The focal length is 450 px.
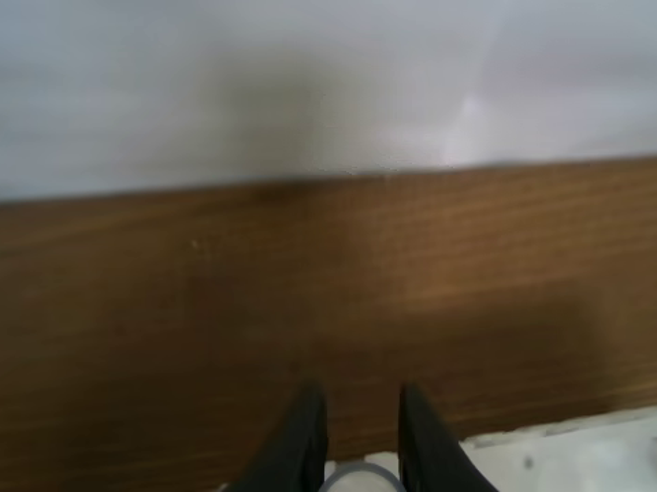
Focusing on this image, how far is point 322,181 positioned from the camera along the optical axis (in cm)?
27.7

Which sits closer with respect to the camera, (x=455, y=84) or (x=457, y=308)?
(x=455, y=84)

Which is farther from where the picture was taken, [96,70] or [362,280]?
[362,280]

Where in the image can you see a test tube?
[360, 474]

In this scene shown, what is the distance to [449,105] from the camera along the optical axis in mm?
230

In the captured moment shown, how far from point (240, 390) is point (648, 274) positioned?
9.34 inches

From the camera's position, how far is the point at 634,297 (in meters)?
0.238

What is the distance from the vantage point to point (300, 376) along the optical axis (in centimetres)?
22.7

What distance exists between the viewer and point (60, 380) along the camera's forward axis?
0.758 ft

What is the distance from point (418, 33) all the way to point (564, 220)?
0.148 metres

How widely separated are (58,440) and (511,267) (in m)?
0.249

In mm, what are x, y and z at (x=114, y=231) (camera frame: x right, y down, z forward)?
(-123, -8, 266)

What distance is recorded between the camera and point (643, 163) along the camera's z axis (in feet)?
0.906

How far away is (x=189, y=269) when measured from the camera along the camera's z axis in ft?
0.833

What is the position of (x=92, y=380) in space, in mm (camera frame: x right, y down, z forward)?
(-118, 68, 230)

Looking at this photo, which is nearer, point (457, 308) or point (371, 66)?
point (371, 66)

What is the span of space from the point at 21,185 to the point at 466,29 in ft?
0.836

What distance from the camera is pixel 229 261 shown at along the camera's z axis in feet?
0.836
